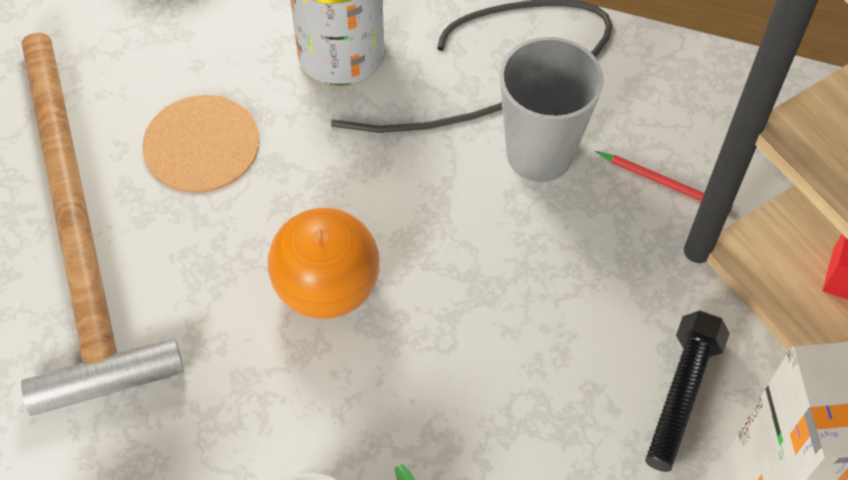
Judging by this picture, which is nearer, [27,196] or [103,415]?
[103,415]

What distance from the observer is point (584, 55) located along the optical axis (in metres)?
0.91

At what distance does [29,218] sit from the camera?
95.0 centimetres

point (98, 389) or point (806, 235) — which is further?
point (806, 235)

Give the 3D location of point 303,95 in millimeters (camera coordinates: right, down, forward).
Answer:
(-101, -121, 1013)

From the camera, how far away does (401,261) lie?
93.2cm

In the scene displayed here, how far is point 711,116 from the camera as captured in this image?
100.4 cm

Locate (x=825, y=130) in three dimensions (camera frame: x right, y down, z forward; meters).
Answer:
(0.262, -0.071, 0.792)

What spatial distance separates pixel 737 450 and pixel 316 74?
452mm

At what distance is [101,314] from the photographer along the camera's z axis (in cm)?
88.2

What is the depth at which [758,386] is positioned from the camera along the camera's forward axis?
2.889 ft

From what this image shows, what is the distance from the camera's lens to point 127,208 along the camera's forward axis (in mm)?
955

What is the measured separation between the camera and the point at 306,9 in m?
0.94

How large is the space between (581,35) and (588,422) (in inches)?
14.06

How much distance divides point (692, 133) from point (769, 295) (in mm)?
161

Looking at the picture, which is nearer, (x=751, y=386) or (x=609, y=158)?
(x=751, y=386)

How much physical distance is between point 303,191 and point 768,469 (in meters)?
0.41

